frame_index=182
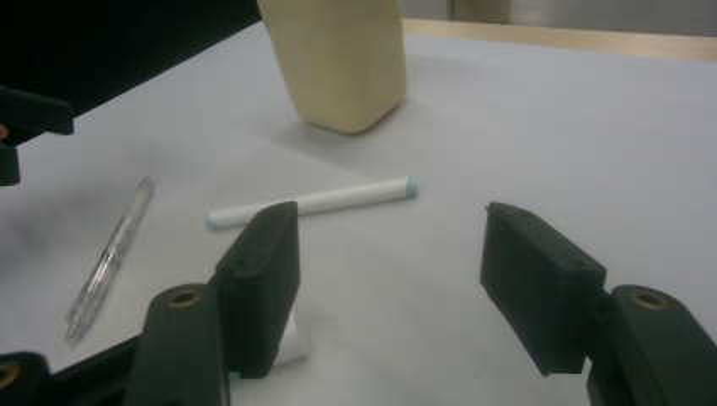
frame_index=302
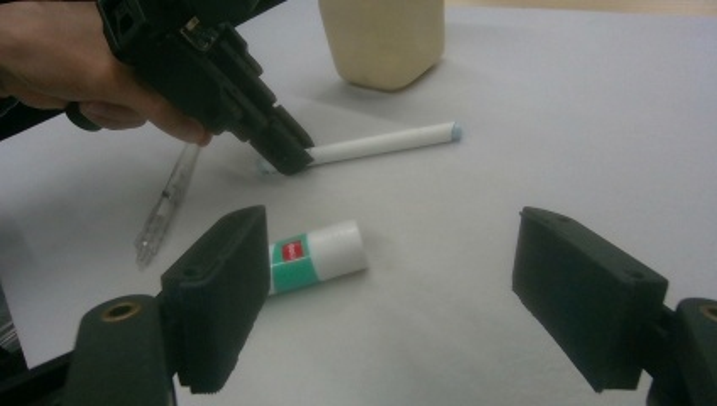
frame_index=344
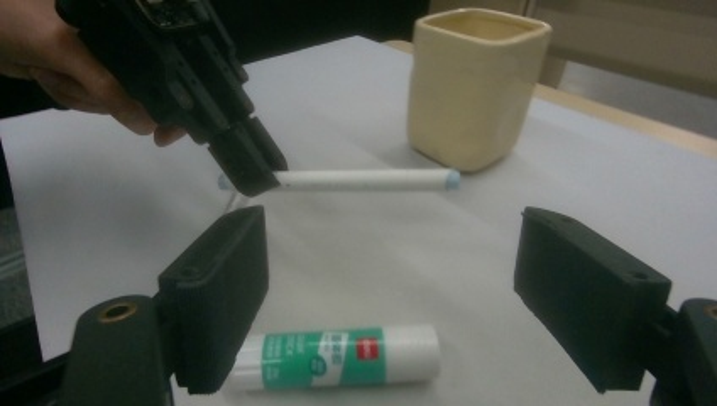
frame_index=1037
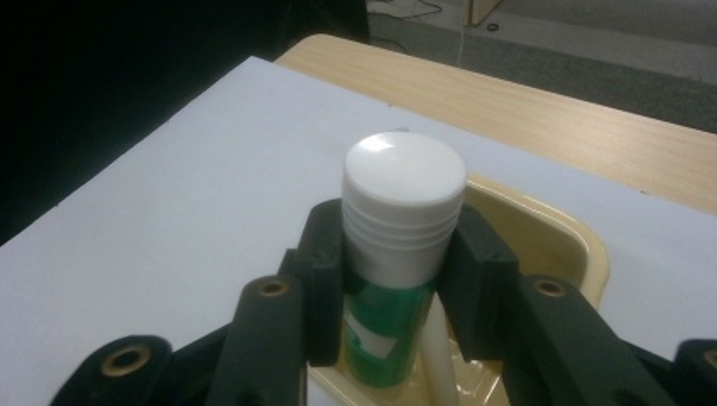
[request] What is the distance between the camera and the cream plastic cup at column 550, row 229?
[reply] about 4.5 inches
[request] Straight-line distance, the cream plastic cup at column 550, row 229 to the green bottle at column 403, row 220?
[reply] about 2.6 inches
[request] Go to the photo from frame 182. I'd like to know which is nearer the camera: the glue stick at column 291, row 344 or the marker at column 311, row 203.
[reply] the glue stick
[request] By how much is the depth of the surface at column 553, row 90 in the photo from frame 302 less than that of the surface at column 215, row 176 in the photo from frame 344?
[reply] 1.7 inches
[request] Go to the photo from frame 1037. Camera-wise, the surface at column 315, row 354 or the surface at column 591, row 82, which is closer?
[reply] the surface at column 315, row 354
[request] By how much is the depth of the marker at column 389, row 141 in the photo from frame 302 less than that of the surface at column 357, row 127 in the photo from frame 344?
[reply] 4.9 inches
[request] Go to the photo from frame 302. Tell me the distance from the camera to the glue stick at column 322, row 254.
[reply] about 7.0 inches
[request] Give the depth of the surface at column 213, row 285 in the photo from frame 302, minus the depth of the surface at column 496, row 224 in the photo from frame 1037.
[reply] -2.4 inches
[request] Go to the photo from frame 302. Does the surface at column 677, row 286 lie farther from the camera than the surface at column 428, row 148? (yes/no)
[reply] no
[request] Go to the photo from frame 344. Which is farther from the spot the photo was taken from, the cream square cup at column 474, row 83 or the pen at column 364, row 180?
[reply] the cream square cup
